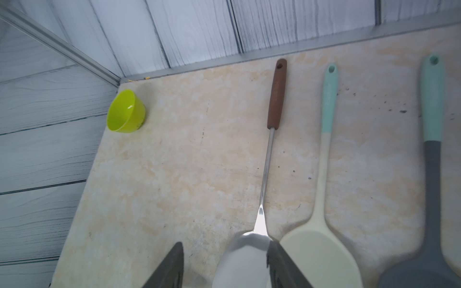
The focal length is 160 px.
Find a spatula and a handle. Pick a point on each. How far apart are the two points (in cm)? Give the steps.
Spatula: pixel (322, 258), depth ≈ 19.9 cm
Handle: pixel (277, 94), depth ≈ 26.6 cm
Difference in the image plane ≈ 21.4 cm
Depth difference = 26.6 − 19.9 = 6.7 cm
Total distance = √(difference in the image plane² + depth difference²) = √(21.4² + 6.7²) = 22.4 cm
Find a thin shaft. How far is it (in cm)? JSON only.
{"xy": [271, 134], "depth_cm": 26.7}
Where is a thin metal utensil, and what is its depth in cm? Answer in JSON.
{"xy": [242, 270], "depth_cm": 24.2}
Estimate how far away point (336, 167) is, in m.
0.219
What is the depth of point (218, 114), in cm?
33.5
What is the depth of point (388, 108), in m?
0.209
